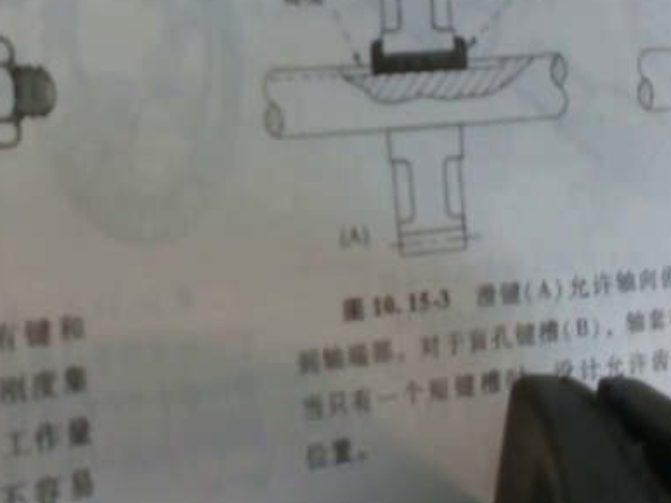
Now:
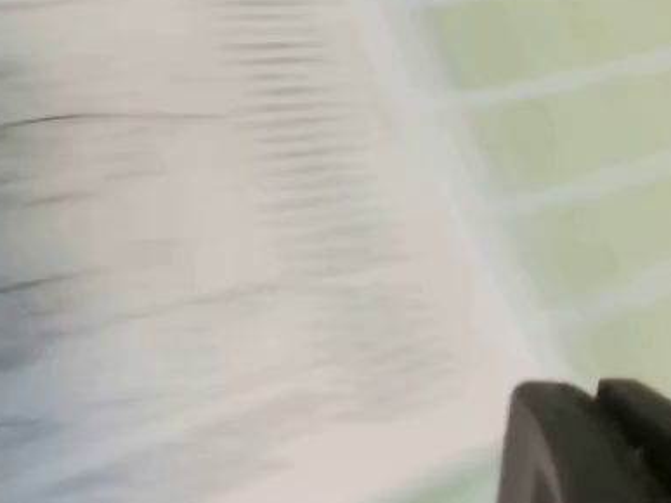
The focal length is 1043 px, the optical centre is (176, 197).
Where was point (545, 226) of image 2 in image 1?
out of view
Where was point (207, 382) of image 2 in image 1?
out of view
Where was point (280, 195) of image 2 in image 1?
out of view
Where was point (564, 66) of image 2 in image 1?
out of view
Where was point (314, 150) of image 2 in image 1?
out of view
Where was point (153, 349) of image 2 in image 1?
out of view
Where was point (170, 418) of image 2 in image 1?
out of view
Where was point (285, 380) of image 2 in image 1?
out of view
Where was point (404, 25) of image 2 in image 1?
out of view
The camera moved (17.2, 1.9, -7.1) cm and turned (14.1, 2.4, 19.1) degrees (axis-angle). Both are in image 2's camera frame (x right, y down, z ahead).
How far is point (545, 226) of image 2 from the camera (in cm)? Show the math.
In image 1: out of view, so can't triangulate
Depth by eye ≈ 35.0 cm
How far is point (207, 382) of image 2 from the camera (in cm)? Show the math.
In image 1: out of view, so can't triangulate
Depth by eye ≈ 24.6 cm
